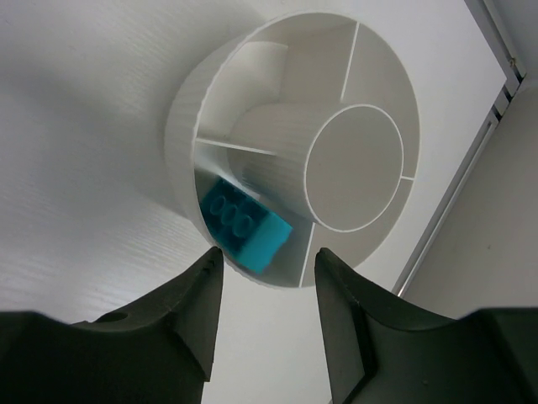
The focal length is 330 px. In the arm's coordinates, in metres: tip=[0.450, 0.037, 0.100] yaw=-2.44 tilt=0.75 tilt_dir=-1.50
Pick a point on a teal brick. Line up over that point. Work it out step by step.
Teal brick: at (245, 225)
Spot straight below the gripper: (222, 221)
Gap right in the image ≈ 0.008 m
Gap up in the image ≈ 0.000 m
Image right, in the arm's axes = (cos(yaw), sin(yaw)) = (cos(-2.44), sin(-2.44)) = (-0.764, -0.645)
Image up, in the arm's axes = (-sin(yaw), cos(yaw)) = (0.645, -0.764)
Move = gap right × image right + gap up × image up = 0.008 × (-0.764, -0.645) + 0.000 × (0.645, -0.764) = (-0.006, -0.005) m
New position = tip + move = (0.450, 0.037) + (-0.006, -0.005) = (0.444, 0.032) m
Length of the move = √((-0.006)² + (-0.005)²) = 0.008 m
Lined up before moving (within 0.02 m)? 0.008 < 0.02, so yes
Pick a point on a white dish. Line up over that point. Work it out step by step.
White dish: at (187, 110)
Spot straight below the gripper: (222, 221)
Gap right in the image ≈ -0.021 m
Gap up in the image ≈ 0.064 m
Image right, in the arm's axes = (cos(yaw), sin(yaw)) = (cos(-2.44), sin(-2.44)) = (-0.764, -0.645)
Image up, in the arm's axes = (-sin(yaw), cos(yaw)) = (0.645, -0.764)
Move = gap right × image right + gap up × image up = -0.021 × (-0.764, -0.645) + 0.064 × (0.645, -0.764) = (0.057, -0.035) m
New position = tip + move = (0.450, 0.037) + (0.057, -0.035) = (0.507, 0.002) m
Length of the move = √(0.057² + (-0.035)²) = 0.067 m
Lined up before moving (within 0.02 m)? 0.067 ≥ 0.02, so no
